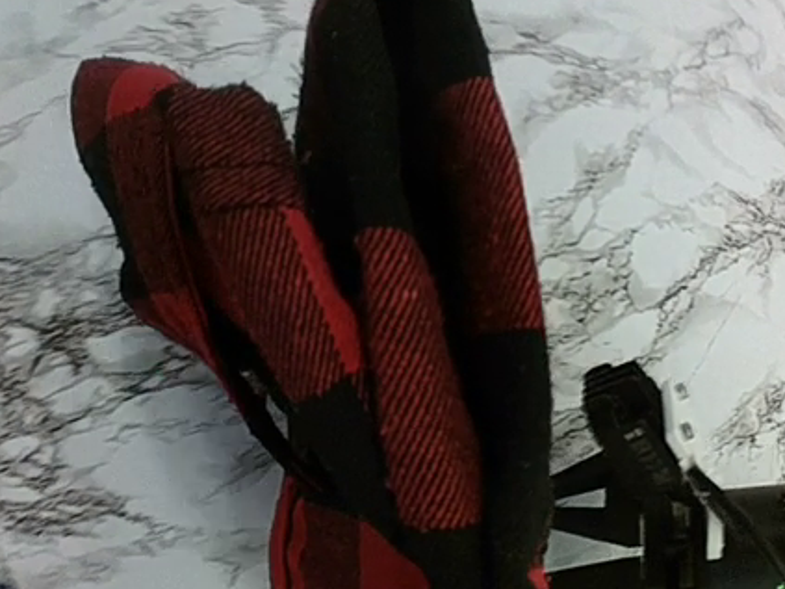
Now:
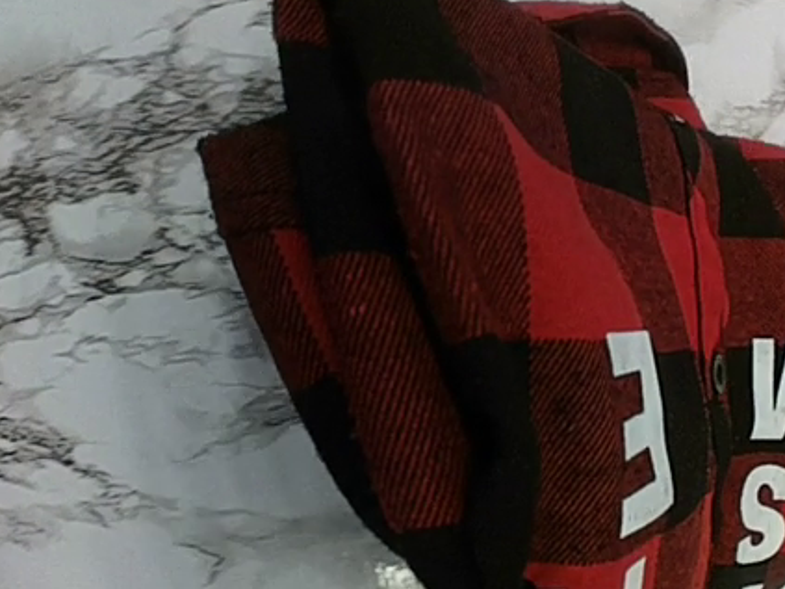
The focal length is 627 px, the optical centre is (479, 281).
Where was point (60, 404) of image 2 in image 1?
[112, 474]
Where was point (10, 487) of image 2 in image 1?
[80, 540]
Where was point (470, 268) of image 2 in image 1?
moved
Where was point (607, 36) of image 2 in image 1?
hidden
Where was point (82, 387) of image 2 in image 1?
[127, 460]
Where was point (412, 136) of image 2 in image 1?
moved
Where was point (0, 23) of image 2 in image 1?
[24, 211]
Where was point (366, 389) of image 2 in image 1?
moved
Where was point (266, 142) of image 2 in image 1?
moved
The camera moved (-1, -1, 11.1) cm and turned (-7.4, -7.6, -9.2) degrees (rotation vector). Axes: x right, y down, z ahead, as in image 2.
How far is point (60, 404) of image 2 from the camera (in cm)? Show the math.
Same point in image 1: (112, 474)
Lens distortion: too large to triangulate
Depth ≈ 17.3 cm
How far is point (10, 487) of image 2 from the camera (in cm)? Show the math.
Same point in image 1: (80, 540)
Lens distortion: too large to triangulate
Depth ≈ 16.5 cm
